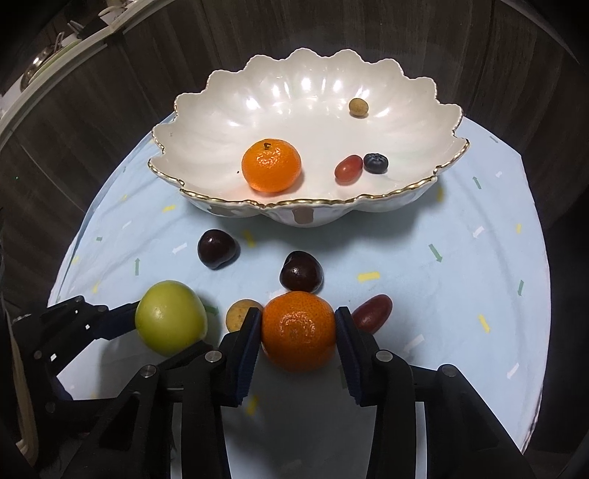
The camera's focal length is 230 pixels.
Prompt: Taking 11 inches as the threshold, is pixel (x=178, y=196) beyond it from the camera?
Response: No.

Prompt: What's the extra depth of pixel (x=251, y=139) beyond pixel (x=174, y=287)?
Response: 4.2 inches.

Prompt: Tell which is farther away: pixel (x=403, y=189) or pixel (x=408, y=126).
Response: Pixel (x=408, y=126).

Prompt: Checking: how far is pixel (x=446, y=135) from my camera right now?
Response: 5.4 inches.

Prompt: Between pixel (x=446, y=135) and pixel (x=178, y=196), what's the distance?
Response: 10.0 inches.

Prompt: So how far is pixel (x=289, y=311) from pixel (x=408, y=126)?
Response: 8.4 inches.

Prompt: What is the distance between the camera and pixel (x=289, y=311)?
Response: 4.3 inches.

